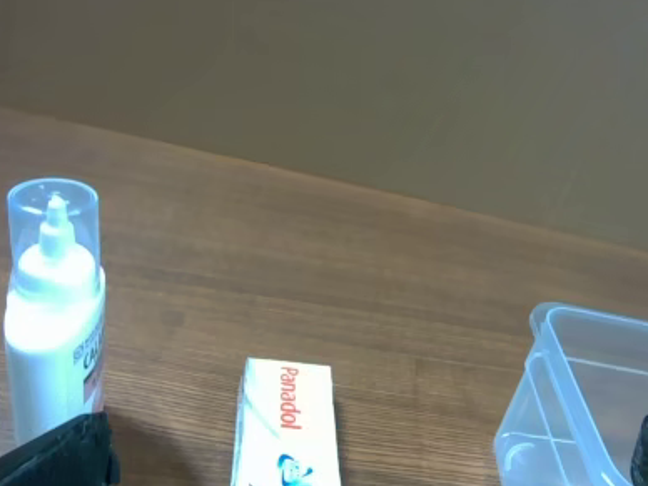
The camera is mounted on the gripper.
Input: Work out how far pixel (588, 60) is from the camera's viewpoint. Measure in centimeters.
Output: Around 52.5 cm.
Input: camera to pixel (582, 458) distance pls
Measure in centimeters.
Output: Around 21.4 cm.
Input: I'm trying to tell which is farther from the camera, pixel (448, 453) or pixel (403, 69).
Output: Pixel (403, 69).
Input: Calculate the distance from pixel (607, 216) to pixel (588, 60). Measure in centimeters.
Output: Around 18.9 cm.
Input: quick check: pixel (239, 369) or pixel (278, 189) closer to cam?
Output: Pixel (239, 369).
Input: Guess how far pixel (607, 216) is from the lens. Measure in centimeters.
Output: Around 61.3 cm.
